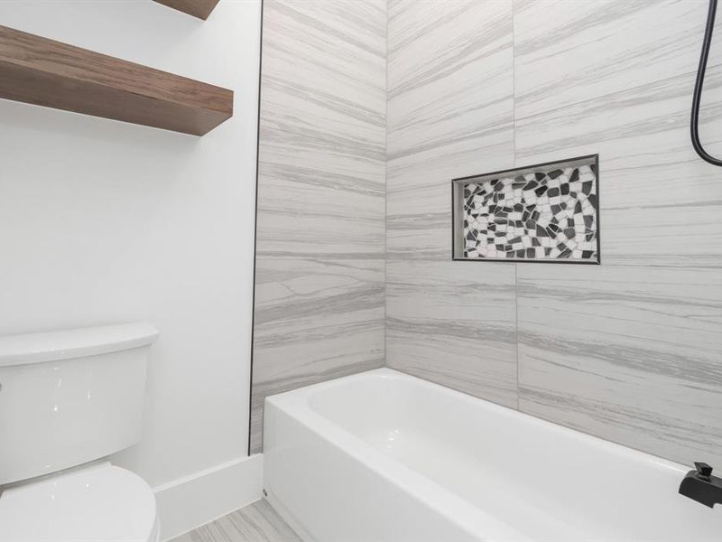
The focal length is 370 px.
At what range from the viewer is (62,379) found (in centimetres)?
104

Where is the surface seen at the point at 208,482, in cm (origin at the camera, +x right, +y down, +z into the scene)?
(-64, 88, 152)

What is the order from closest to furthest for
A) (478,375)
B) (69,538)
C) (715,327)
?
(69,538) < (715,327) < (478,375)

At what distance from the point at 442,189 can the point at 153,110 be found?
4.26 feet

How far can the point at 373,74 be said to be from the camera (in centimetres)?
211

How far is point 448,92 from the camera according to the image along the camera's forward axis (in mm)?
1840

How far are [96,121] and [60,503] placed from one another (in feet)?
3.85

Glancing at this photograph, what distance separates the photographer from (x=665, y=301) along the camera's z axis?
1242 mm

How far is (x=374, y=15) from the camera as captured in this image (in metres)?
2.11

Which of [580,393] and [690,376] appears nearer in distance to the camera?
[690,376]

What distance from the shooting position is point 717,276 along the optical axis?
3.78 ft

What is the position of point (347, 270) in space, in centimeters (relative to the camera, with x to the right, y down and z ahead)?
(-8, 0, 199)

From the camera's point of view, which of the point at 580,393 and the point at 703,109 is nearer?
the point at 703,109

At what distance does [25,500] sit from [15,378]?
1.03 feet

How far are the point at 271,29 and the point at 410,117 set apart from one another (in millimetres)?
811

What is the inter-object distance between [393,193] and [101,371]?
1.61m

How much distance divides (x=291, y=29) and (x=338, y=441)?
1.83 meters

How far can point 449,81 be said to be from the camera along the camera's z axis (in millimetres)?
1834

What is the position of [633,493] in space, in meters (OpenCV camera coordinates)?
(0.88, 0.72, 1.23)

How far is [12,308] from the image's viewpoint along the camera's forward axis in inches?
43.9

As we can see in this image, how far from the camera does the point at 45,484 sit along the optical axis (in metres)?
0.99

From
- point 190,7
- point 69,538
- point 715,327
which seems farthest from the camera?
point 190,7

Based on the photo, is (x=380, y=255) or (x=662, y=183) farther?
(x=380, y=255)
